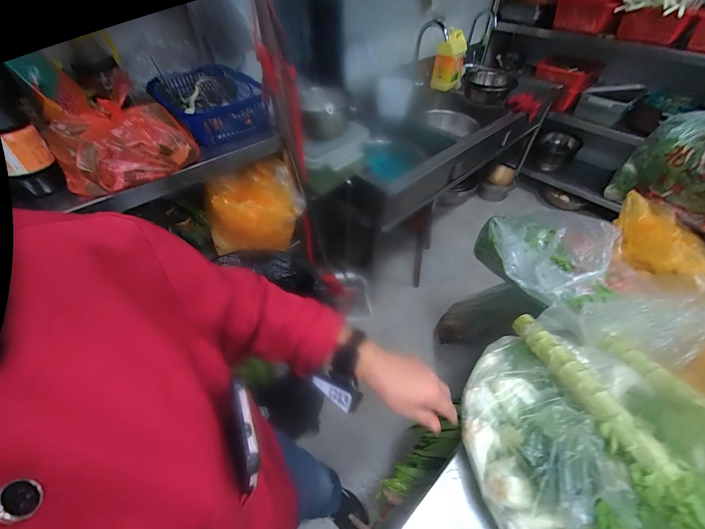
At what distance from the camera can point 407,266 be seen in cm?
187.3

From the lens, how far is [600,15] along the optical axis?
179.2 centimetres

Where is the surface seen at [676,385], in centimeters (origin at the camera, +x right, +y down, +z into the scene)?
(55.2, 20.6, 50.8)

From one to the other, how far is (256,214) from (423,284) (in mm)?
1262

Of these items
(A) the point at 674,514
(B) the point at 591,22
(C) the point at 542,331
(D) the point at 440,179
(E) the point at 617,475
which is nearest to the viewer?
(A) the point at 674,514

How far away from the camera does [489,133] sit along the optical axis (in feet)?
5.039

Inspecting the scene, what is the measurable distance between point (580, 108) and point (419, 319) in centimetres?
195.7

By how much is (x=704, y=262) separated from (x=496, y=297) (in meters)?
0.633

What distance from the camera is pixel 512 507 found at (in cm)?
43.8

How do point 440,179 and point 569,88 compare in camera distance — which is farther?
point 569,88

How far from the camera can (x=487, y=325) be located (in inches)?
54.82

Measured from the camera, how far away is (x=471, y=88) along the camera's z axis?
1.782m

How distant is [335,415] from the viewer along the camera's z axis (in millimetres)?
1349

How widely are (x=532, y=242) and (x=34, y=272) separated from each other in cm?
93.8

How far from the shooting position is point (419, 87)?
178.5cm

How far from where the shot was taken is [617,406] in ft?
1.466

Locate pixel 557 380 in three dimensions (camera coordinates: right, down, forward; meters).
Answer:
(0.376, 0.214, 0.548)

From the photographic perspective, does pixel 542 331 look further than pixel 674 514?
Yes

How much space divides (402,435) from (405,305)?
2.622 ft

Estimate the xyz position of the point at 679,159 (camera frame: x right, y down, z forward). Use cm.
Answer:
(100.3, -32.1, 91.5)

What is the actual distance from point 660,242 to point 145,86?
144.3 cm

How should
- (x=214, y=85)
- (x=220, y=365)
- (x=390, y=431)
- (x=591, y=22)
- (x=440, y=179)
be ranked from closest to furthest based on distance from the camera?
(x=220, y=365), (x=214, y=85), (x=390, y=431), (x=440, y=179), (x=591, y=22)

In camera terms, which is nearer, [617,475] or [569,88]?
[617,475]
